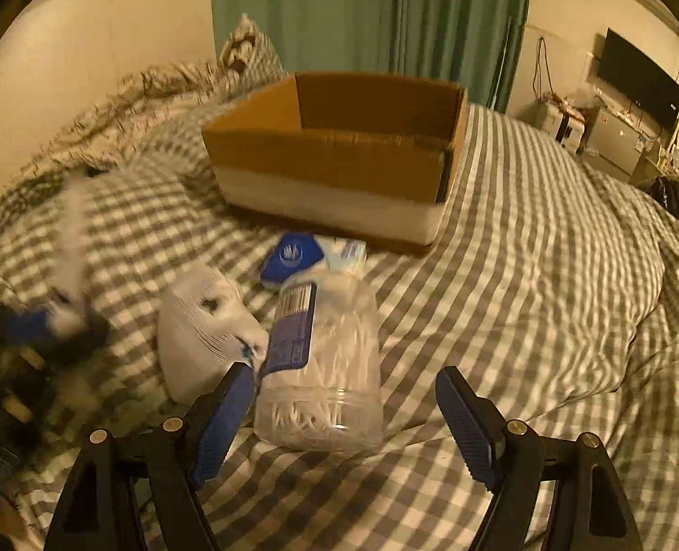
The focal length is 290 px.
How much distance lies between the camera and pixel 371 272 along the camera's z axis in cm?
23.1

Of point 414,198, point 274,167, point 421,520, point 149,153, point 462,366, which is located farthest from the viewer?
point 149,153

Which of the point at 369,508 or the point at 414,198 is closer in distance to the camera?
the point at 369,508

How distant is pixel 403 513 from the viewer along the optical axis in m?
0.101

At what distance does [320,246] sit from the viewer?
0.226m

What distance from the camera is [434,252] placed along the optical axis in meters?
0.238

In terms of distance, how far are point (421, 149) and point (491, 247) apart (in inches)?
4.93

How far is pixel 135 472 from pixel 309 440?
7.9 centimetres

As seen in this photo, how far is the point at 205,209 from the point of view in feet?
0.919

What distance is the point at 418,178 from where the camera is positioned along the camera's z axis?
0.596 ft

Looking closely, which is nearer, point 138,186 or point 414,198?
point 414,198

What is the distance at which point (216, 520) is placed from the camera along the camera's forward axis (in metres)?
0.100

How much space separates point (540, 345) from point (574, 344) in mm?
40

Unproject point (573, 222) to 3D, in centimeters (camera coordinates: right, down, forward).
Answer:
(29.2, -7.2, 26.6)

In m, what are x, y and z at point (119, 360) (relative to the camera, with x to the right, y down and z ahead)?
(-0.160, 0.059, 0.155)

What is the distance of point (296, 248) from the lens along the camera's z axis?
0.226 metres

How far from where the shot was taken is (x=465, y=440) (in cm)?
7.6

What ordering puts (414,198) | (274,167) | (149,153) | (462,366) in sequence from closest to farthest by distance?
(462,366) < (414,198) < (274,167) < (149,153)

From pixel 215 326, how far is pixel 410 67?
2.345 m

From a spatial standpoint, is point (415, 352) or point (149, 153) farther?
point (149, 153)

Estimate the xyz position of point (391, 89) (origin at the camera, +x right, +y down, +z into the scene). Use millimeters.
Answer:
(61, -226, 288)

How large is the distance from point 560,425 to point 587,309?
0.420ft

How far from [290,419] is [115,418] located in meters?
0.134
